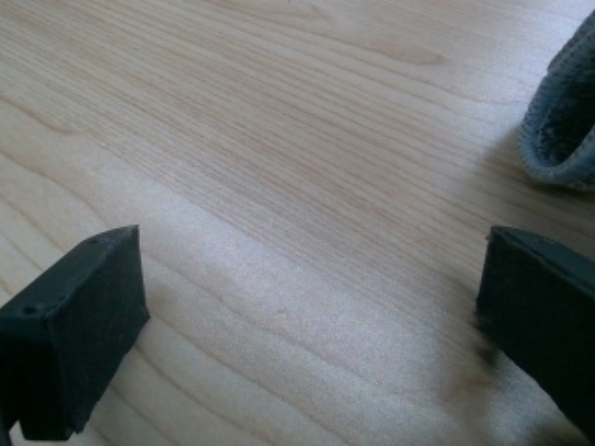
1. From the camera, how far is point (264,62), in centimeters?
14.2
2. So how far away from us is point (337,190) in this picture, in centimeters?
11.7
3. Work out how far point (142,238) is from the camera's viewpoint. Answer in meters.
0.108
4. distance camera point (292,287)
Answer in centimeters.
10.3
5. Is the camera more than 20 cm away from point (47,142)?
No
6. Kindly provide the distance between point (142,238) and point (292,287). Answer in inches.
1.7
